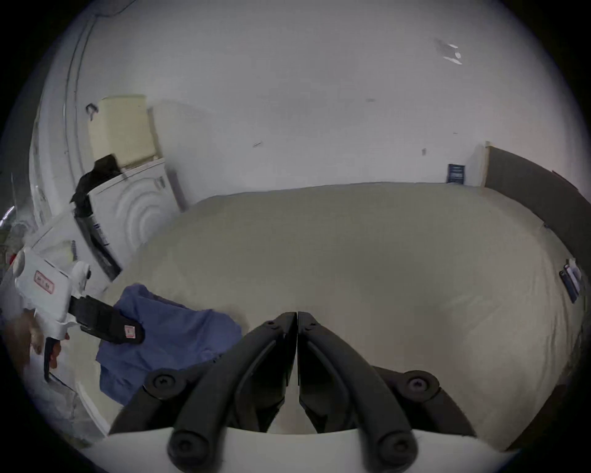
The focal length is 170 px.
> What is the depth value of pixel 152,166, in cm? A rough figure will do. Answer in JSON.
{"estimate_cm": 71}
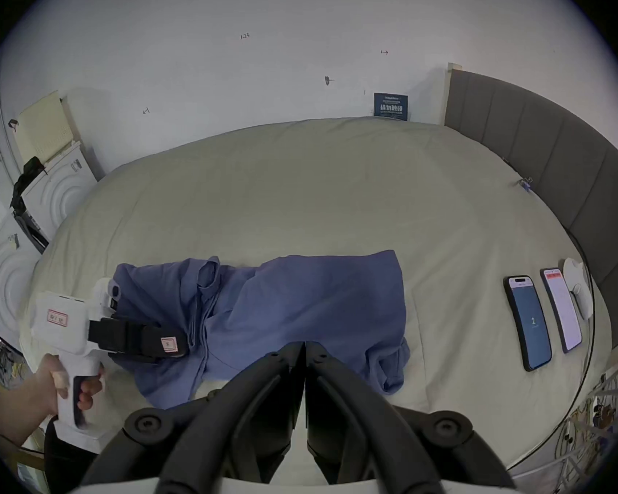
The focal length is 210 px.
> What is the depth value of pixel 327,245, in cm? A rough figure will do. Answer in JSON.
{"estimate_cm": 30}
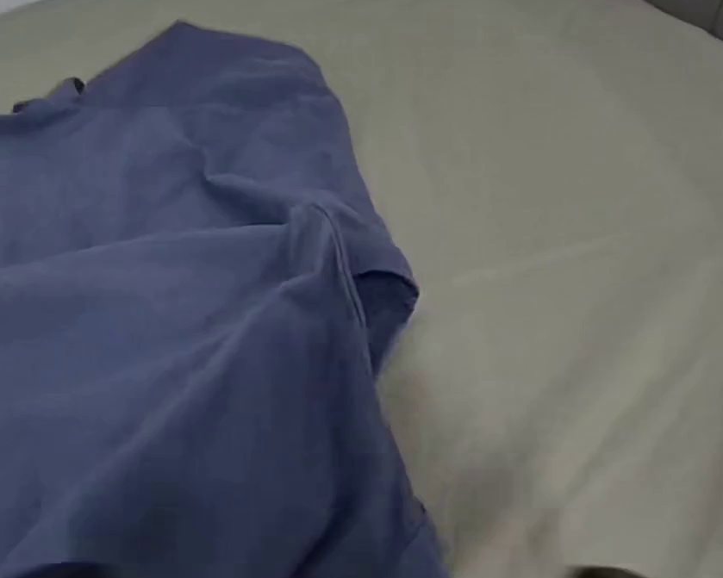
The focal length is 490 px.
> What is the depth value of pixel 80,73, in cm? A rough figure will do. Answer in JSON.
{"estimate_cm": 37}
